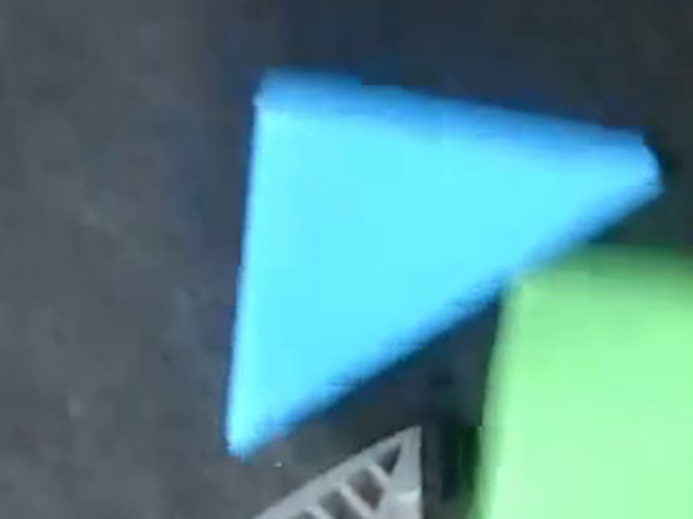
> What's the distance between the spot at (249, 364) and the green square at (674, 432) (m)? Just the number.
0.040
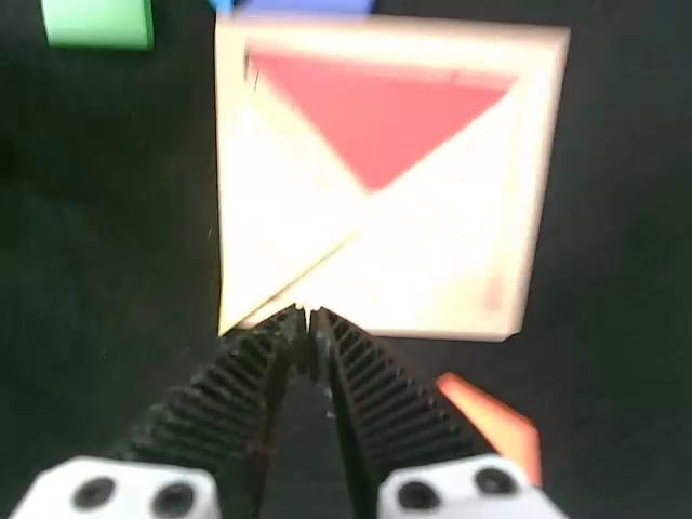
> What's the distance between the spot at (111, 217) and the spot at (408, 442) (m)? Just the number.
0.156
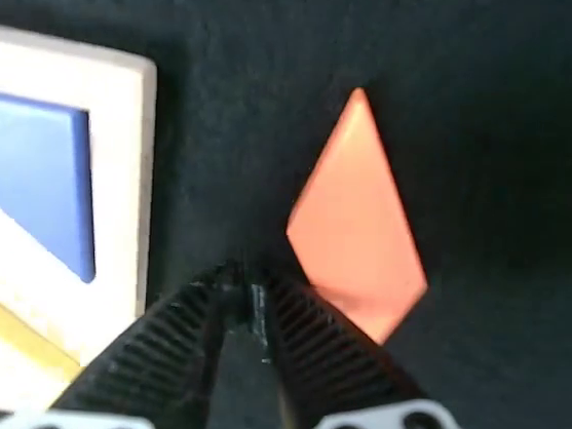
> What's the distance between the salmon parallelogram at (359, 220) and the spot at (410, 267) (m)? Just the number.
0.019
